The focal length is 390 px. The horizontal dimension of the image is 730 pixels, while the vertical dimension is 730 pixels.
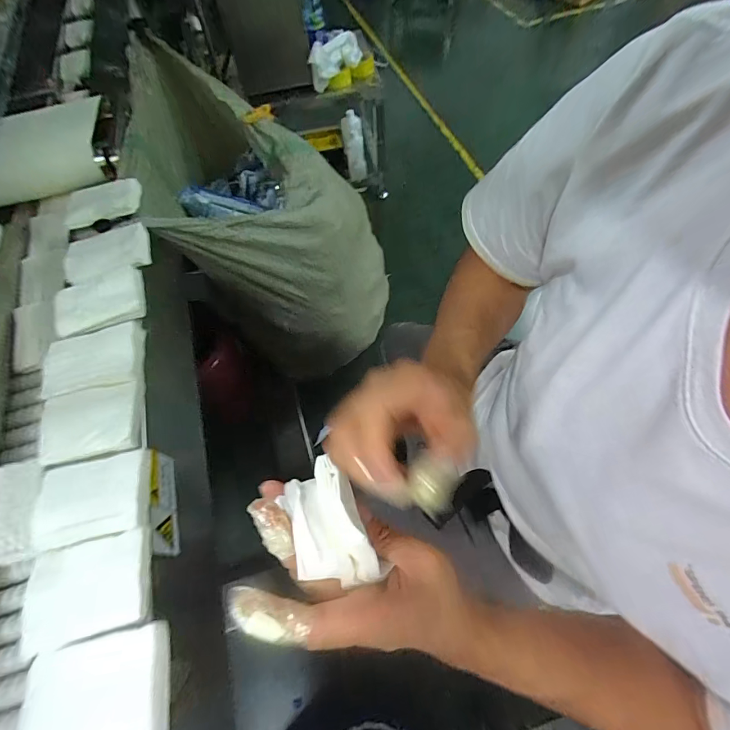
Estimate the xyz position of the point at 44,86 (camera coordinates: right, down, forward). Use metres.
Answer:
(-0.571, -0.497, 0.698)

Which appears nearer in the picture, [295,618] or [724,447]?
[724,447]

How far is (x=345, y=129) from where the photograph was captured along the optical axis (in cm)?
174.9

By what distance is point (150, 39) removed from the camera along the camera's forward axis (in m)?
0.847

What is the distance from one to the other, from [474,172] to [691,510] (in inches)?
84.96

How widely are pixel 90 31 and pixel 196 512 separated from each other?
1.358m

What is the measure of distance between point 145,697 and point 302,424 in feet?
3.432

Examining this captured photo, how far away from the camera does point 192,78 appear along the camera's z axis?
85.9 centimetres

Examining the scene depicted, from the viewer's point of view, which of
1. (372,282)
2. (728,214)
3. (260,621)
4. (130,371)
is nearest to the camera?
(728,214)

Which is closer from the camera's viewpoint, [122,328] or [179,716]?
[122,328]

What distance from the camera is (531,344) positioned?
33.1cm

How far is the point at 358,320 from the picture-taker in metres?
1.161

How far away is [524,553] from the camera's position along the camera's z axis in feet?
1.441

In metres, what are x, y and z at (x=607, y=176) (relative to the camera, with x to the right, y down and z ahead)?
(0.145, -0.113, 0.235)

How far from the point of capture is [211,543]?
1267mm

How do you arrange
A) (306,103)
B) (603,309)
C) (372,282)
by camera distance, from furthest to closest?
(306,103) → (372,282) → (603,309)

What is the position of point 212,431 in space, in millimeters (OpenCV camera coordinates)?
(-488, 212, 1256)

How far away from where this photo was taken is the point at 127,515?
1.146 ft

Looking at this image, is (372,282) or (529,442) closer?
(529,442)

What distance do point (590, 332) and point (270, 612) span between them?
255 mm

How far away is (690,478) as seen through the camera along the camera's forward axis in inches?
7.69

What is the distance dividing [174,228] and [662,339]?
24.75 inches

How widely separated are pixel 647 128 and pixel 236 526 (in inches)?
56.10
